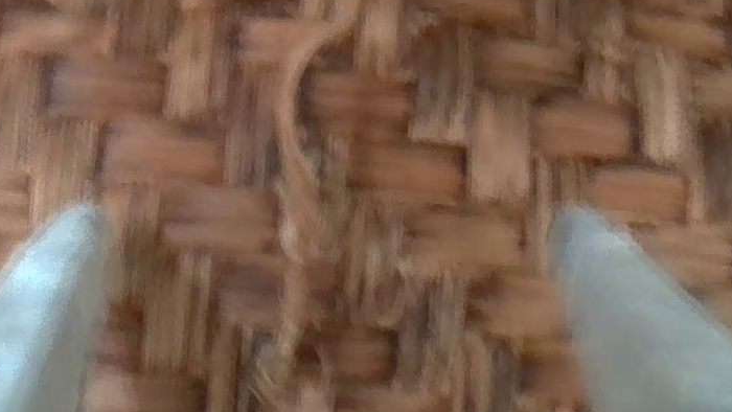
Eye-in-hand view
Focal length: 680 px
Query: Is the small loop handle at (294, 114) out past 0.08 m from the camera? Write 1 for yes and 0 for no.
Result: 1
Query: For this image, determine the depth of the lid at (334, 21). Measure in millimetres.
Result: 160
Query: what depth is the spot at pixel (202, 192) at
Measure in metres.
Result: 0.154
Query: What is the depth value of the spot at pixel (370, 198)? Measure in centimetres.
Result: 15.8
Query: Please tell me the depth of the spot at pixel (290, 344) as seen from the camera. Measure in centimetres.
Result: 15.2
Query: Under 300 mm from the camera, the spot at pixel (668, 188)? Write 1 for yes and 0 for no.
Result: 1
